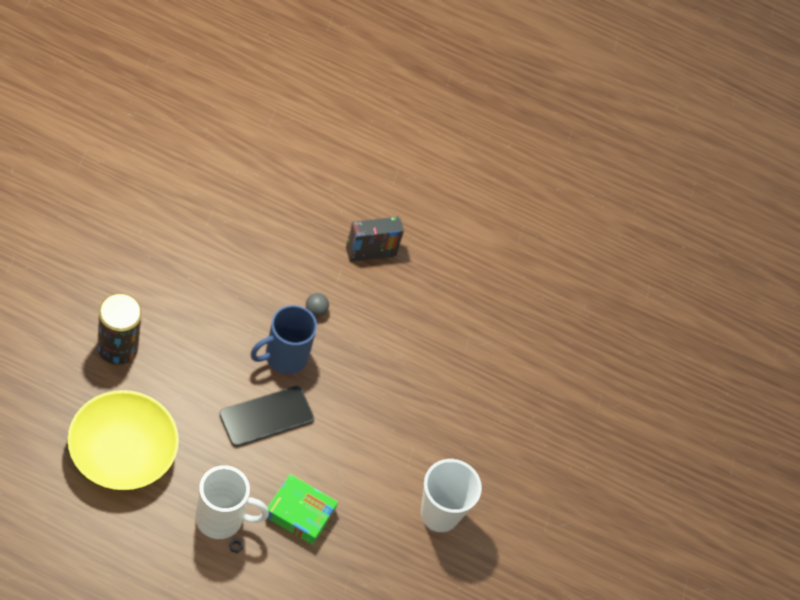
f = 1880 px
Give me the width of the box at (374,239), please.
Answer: approx. 0.1 m
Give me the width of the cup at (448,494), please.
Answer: approx. 0.1 m
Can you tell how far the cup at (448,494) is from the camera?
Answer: approx. 3.0 m
